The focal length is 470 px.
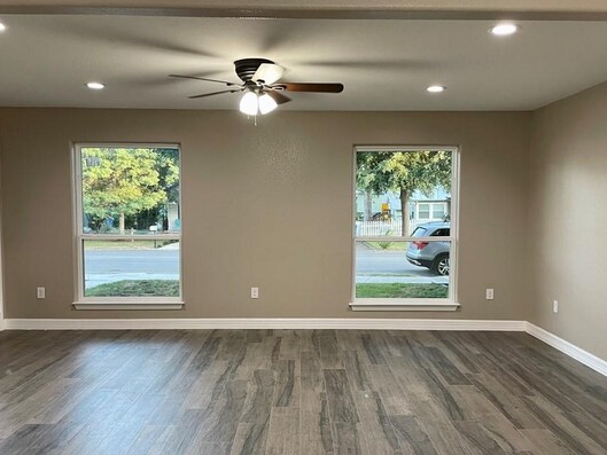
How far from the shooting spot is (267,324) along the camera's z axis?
539 cm

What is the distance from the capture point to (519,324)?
5405 millimetres

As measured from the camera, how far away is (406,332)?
5.27 m

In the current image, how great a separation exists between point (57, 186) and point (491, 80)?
4650 millimetres

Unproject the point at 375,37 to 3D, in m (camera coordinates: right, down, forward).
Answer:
(0.46, -1.21, 3.04)

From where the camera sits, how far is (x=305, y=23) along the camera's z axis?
281 centimetres

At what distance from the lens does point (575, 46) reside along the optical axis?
319cm

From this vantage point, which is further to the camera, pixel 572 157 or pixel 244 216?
pixel 244 216

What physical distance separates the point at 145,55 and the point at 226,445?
2698 millimetres

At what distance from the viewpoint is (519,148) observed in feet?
17.7

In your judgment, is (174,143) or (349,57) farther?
(174,143)

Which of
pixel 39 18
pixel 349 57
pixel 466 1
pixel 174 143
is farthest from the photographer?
pixel 174 143

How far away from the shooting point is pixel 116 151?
5.45 metres

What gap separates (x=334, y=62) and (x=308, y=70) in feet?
0.96

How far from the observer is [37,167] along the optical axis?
5317mm

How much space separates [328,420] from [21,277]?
418cm

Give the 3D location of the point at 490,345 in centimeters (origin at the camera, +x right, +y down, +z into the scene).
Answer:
(193, 122, 479)

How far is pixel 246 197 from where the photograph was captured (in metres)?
5.39

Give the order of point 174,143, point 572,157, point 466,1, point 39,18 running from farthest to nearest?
point 174,143 > point 572,157 > point 39,18 > point 466,1

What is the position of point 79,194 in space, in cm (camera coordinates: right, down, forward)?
(-259, -38, 543)

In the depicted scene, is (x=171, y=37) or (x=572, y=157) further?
(x=572, y=157)

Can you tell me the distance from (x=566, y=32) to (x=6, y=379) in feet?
15.6

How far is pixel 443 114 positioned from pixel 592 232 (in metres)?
2.04
